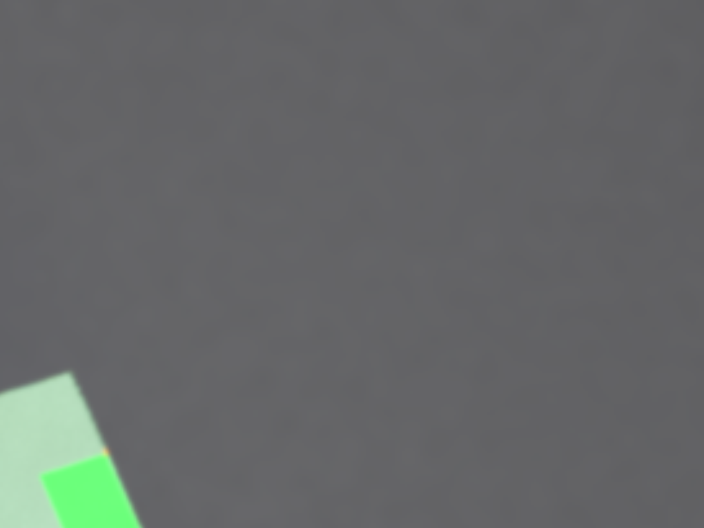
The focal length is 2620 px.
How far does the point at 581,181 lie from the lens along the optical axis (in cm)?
168.7

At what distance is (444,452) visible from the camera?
1567 mm

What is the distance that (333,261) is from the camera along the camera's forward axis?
5.334 ft

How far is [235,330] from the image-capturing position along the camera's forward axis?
1589 mm
